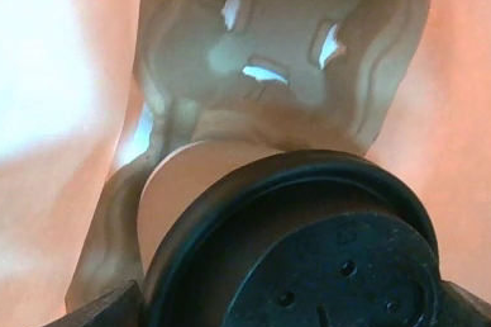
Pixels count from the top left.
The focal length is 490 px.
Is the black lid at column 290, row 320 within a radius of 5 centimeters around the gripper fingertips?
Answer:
yes
